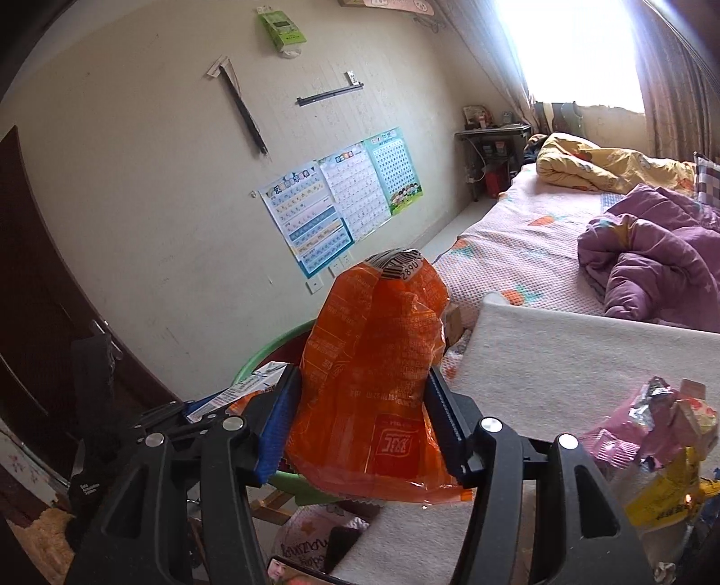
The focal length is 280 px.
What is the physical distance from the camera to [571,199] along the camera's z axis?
1.047 meters

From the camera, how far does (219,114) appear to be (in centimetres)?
99.4

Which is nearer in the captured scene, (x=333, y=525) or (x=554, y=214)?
(x=333, y=525)

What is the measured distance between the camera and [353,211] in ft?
5.447

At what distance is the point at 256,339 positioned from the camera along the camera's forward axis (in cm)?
145.1

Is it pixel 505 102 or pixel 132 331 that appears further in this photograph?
pixel 505 102

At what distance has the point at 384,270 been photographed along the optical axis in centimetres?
11.9

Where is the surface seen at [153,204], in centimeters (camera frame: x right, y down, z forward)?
(-94.4, -45.5, 93.9)

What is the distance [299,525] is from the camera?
1.686ft

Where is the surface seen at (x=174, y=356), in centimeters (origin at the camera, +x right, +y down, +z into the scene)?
(-94.9, 26.9, 116.8)

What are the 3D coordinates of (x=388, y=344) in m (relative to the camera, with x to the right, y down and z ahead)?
(0.011, 0.016, 0.108)

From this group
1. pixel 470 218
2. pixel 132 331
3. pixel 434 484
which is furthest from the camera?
pixel 470 218

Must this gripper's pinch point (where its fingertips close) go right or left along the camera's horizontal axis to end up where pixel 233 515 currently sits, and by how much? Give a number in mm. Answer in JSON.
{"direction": "left", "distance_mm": 28}

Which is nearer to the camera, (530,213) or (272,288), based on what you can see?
(530,213)

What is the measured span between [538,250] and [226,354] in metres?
1.552

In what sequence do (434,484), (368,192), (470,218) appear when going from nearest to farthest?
(434,484) → (368,192) → (470,218)

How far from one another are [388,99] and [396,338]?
6.903ft

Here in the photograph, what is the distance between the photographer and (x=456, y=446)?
2.78 inches

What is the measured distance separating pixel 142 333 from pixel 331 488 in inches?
55.33

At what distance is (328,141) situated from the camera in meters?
1.419

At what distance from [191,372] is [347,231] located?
48.42 inches

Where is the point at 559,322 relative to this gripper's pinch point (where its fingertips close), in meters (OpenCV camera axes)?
(0.238, -0.014, 0.142)

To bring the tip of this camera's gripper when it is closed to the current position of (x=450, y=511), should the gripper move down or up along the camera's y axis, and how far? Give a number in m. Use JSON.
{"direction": "down", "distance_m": 0.138}

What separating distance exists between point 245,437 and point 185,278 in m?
1.340

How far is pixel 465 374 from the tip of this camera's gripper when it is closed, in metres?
0.192

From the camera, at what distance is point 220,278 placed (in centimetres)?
125.1

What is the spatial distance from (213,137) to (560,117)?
104.37 inches
